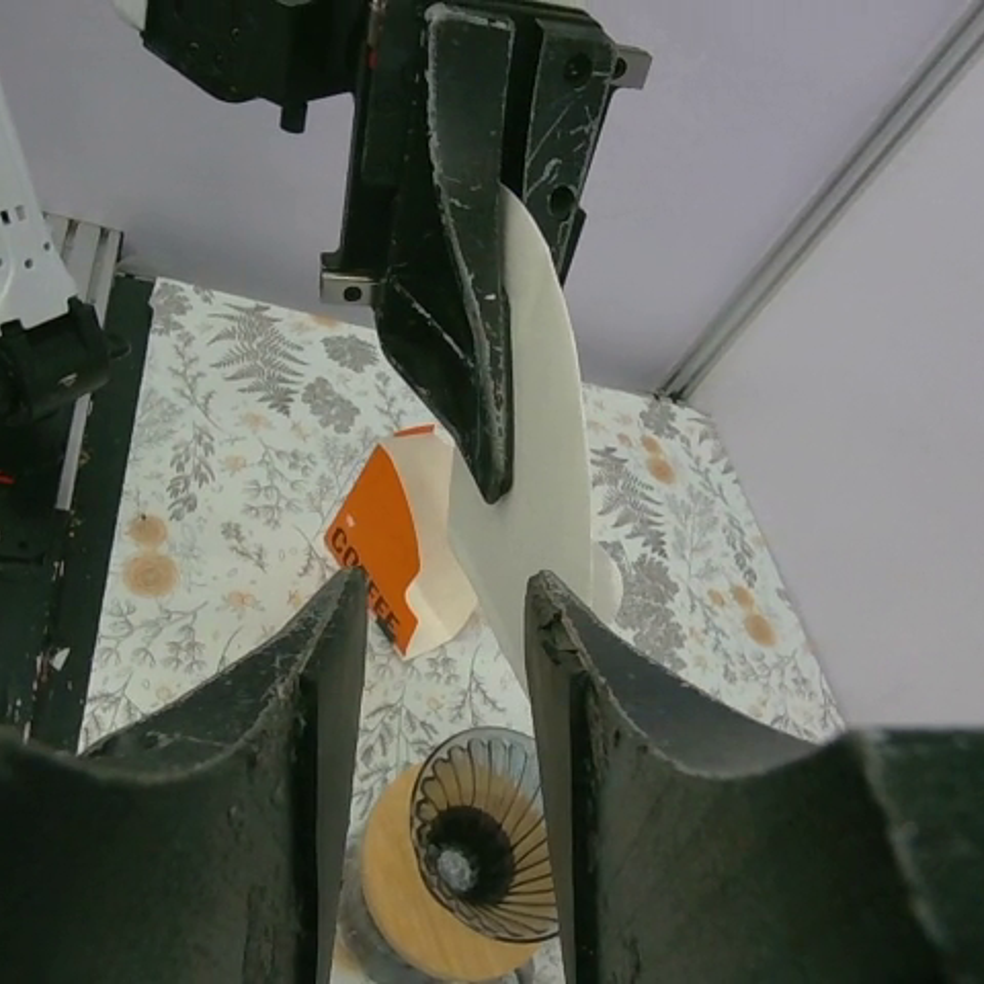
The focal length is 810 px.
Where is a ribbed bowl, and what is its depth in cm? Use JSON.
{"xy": [474, 814], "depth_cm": 47.0}
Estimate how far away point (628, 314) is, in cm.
102.0
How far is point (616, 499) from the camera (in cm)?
88.5
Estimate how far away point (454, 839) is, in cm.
47.1
